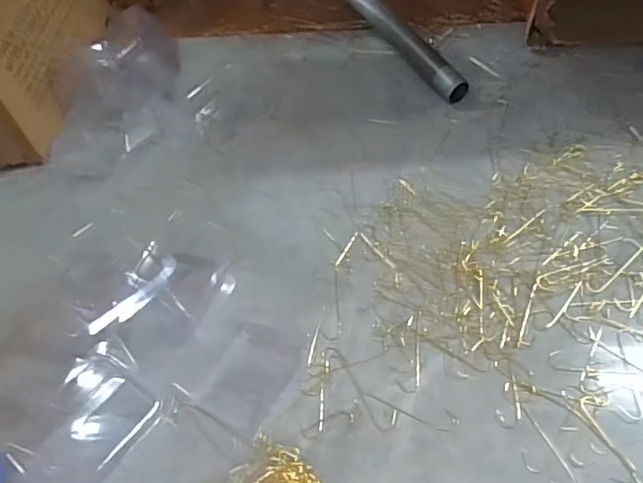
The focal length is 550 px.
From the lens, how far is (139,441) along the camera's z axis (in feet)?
1.155

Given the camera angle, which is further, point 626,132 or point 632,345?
point 626,132

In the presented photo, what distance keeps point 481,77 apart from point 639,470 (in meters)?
0.385

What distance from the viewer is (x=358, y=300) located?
39.2 cm

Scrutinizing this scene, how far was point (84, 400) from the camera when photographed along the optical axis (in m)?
0.376

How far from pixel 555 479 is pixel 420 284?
0.499ft

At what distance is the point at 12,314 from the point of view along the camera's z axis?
420 millimetres

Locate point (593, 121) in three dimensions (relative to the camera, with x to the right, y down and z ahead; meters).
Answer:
(0.240, -0.106, 0.478)

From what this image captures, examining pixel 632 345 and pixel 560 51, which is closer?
pixel 632 345

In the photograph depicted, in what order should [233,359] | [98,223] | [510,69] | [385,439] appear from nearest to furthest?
[385,439]
[233,359]
[98,223]
[510,69]

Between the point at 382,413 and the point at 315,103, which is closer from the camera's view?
the point at 382,413

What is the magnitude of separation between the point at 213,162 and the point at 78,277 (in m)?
0.150

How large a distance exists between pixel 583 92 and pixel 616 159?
0.090 m

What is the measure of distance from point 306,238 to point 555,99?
27.2 cm

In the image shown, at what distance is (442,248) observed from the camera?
0.409 metres

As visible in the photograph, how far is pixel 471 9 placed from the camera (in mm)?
634

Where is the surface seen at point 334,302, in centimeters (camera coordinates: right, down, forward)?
(1.0, 4.4, 39.4)

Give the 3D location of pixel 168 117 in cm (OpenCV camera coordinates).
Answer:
(-14.6, -11.8, 55.0)

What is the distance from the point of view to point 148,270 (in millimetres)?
425

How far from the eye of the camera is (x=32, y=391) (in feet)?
1.274

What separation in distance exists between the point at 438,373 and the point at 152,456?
0.186 metres

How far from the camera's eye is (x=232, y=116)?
0.541 m

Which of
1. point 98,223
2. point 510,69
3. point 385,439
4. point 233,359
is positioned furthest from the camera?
point 510,69
